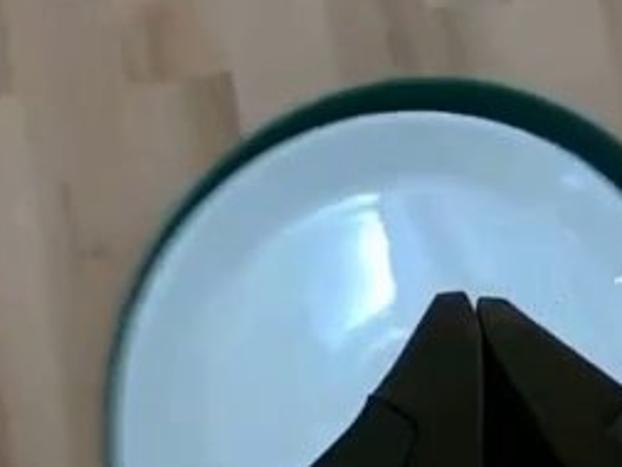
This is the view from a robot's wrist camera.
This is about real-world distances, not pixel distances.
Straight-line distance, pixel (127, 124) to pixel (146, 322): 9 cm.
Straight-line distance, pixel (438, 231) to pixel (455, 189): 2 cm.
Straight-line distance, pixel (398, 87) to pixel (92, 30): 14 cm.
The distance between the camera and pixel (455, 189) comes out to 33 cm.
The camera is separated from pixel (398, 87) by 32 cm.
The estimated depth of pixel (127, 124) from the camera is 35 cm.
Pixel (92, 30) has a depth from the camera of 35 cm.
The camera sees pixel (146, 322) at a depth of 30 cm.
